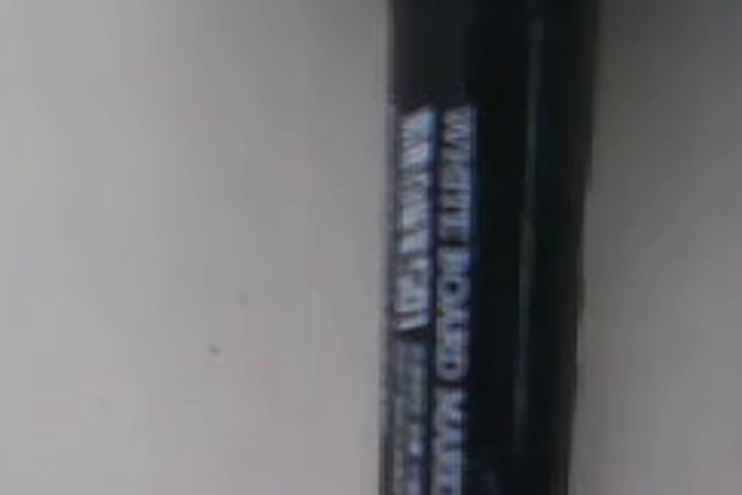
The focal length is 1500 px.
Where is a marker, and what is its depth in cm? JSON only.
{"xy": [477, 352], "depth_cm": 9.5}
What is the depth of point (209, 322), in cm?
12.9
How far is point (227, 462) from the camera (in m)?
0.134
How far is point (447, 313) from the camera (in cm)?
9.5
